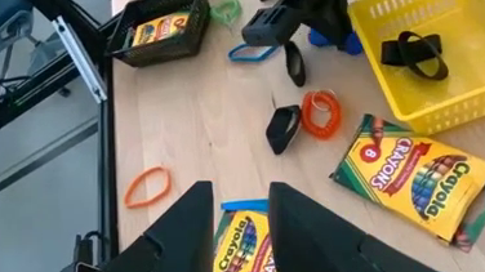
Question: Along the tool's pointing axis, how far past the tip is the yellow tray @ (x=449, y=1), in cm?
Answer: approx. 32.8 centimeters

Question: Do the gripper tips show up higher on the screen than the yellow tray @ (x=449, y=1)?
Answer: no

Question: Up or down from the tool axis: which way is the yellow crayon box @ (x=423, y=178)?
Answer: down

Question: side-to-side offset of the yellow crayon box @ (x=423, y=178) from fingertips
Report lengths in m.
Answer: right: 0.162 meters

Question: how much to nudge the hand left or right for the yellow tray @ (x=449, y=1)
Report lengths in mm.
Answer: right: 226 millimeters

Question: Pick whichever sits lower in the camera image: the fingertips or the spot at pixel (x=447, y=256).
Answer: the spot at pixel (x=447, y=256)

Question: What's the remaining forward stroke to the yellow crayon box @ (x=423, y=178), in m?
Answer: approx. 0.200 meters

